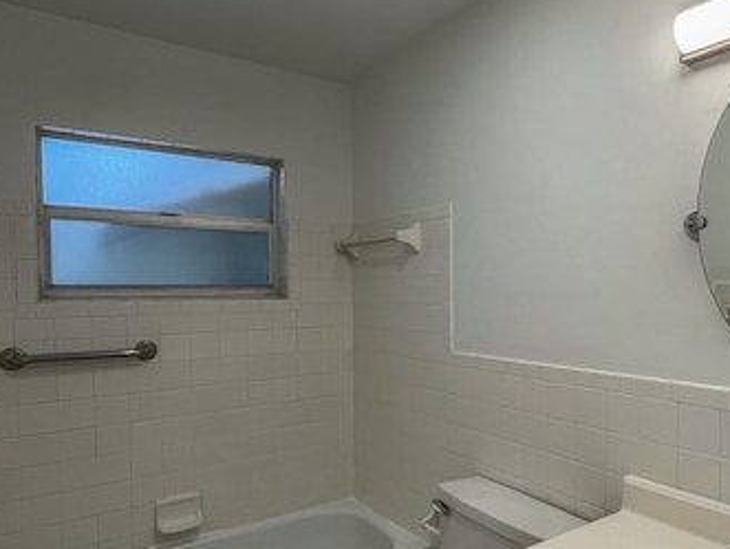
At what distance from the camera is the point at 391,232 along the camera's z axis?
2496 millimetres

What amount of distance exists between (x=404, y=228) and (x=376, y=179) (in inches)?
14.7

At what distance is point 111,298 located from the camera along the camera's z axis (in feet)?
8.17

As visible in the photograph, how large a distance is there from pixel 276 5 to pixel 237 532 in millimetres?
2156

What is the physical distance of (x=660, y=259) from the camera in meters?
1.31

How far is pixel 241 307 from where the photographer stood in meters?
2.68

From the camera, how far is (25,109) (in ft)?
7.83

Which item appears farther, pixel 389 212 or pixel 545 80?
pixel 389 212

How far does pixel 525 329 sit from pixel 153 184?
1.75 meters

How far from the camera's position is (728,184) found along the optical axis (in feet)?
3.79

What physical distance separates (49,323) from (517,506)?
6.09 ft

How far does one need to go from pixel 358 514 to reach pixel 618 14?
7.59 ft

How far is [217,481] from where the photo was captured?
258 centimetres

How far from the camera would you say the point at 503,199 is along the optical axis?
1844 millimetres

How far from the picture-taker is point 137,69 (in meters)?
2.54

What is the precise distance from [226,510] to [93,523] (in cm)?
49

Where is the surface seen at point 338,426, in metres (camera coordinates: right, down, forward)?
(-0.10, 0.77, 2.83)

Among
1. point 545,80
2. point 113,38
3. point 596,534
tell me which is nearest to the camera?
point 596,534

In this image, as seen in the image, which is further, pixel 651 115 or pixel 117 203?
pixel 117 203

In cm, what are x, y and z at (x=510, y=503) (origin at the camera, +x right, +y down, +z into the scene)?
(46, 71, 164)

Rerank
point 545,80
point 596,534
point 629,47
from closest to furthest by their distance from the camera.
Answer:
point 596,534 < point 629,47 < point 545,80

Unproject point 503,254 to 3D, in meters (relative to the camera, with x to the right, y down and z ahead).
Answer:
(0.49, -0.07, 1.84)

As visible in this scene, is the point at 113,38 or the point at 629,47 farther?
the point at 113,38
